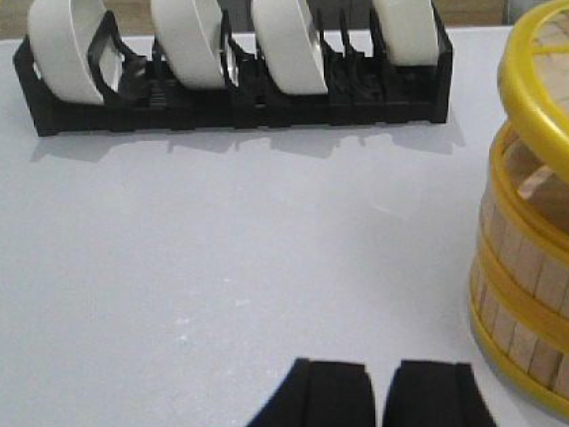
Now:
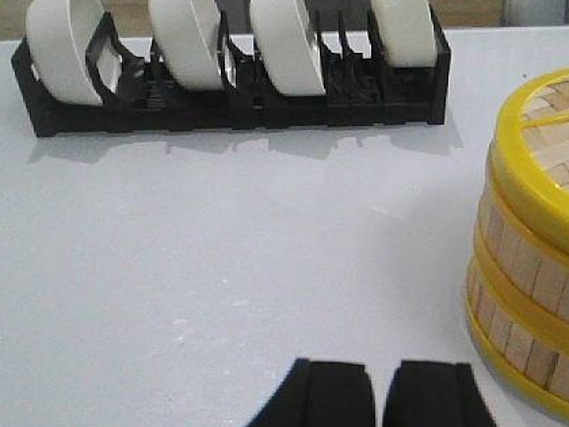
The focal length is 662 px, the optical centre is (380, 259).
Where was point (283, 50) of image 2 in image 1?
[285, 49]
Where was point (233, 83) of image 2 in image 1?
[235, 82]
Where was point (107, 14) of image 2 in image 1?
[109, 13]
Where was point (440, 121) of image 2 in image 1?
[443, 120]
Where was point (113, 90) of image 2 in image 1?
[115, 89]
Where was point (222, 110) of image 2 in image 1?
[224, 109]
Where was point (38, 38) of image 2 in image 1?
[40, 37]
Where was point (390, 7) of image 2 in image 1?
[392, 5]
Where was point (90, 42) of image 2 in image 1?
[91, 41]
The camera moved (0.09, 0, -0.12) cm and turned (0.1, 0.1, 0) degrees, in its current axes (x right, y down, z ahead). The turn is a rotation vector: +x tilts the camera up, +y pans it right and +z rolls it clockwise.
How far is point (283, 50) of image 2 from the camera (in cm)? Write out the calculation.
Match in image 1: (285, 49)
Lens distortion: small
With the camera's turn undone = (285, 49) rotated by (-0.1, -0.1, 0) degrees = (284, 50)
Parallax in x = 284 − 283 = 1 px, too small to triangulate
Depth ≈ 61.8 cm
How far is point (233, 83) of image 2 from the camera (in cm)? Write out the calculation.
Match in image 1: (235, 82)
Lens distortion: small
With the camera's turn undone = (235, 82) rotated by (-0.1, -0.1, 0) degrees = (234, 83)
Parallax in x = 234 − 233 = 1 px, too small to triangulate
Depth ≈ 65.8 cm
